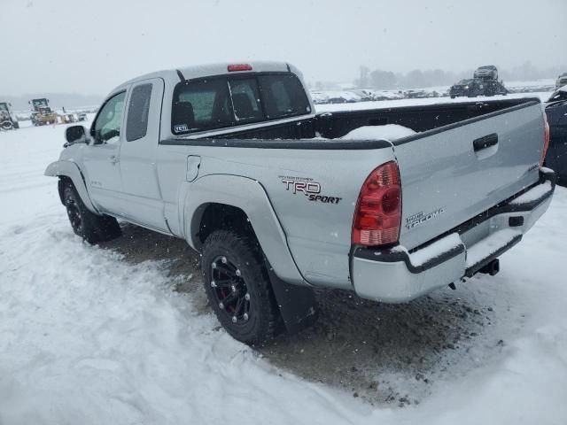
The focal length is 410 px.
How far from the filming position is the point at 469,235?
261 centimetres

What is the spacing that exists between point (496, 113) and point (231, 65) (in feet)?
7.82

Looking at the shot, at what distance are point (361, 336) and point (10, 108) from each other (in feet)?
149

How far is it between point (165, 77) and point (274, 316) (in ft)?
7.51

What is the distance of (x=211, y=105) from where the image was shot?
382cm

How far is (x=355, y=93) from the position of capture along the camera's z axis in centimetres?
5278

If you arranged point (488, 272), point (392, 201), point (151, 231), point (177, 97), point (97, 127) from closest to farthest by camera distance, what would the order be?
point (392, 201) < point (488, 272) < point (177, 97) < point (97, 127) < point (151, 231)

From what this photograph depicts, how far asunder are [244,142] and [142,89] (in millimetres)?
1760

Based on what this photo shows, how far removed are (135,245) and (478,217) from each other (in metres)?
4.42

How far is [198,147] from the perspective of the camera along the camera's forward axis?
3.10 m

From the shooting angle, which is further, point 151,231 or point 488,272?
point 151,231

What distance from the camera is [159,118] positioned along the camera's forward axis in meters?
3.59

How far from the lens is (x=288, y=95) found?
14.6 feet

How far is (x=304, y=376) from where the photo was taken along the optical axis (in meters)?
2.83

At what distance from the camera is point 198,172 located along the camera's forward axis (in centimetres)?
310

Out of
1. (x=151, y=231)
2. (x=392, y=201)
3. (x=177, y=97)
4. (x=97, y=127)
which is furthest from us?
(x=151, y=231)

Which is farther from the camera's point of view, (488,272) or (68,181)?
(68,181)

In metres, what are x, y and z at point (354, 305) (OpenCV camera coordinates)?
(0.63, 0.83, 3.61)

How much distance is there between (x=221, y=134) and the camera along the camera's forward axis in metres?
3.71

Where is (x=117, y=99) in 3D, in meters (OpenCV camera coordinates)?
(-1.82, -1.24, 4.48)

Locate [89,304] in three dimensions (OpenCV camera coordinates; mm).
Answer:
(-1903, 901, 4012)

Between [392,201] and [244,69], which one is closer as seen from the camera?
[392,201]

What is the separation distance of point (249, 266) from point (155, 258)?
102 inches
